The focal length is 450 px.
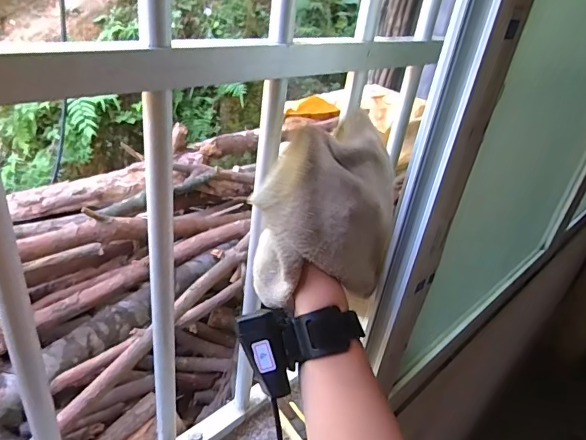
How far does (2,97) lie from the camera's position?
23.1 centimetres

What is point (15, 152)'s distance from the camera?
241.5cm

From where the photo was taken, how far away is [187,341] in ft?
3.680

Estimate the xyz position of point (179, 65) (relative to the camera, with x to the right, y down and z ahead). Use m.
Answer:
(-0.073, -0.099, 0.294)

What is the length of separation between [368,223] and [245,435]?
344 millimetres

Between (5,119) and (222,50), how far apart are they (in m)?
2.486

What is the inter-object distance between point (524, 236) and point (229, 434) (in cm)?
65.7

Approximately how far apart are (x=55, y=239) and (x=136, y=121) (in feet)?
7.010

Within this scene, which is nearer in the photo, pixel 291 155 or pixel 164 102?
pixel 164 102

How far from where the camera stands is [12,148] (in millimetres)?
2392

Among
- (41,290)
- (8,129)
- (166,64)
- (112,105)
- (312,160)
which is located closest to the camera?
(166,64)

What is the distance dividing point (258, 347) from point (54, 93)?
22.6cm

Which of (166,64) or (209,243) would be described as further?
(209,243)

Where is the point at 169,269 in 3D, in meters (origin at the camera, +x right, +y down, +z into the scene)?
(-0.100, 0.040, 0.364)

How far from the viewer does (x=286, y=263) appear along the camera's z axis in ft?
1.150

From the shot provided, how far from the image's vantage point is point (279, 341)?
0.358 meters

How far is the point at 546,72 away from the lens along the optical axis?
0.809 m

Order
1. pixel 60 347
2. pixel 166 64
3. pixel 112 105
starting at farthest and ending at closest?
pixel 112 105
pixel 60 347
pixel 166 64

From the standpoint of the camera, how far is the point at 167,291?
1.235 ft

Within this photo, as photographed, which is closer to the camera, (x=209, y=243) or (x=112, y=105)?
(x=209, y=243)

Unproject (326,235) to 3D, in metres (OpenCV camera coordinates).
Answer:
(0.026, 0.013, 0.354)

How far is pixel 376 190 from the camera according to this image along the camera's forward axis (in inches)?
14.89

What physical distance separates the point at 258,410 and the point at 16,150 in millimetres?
2413
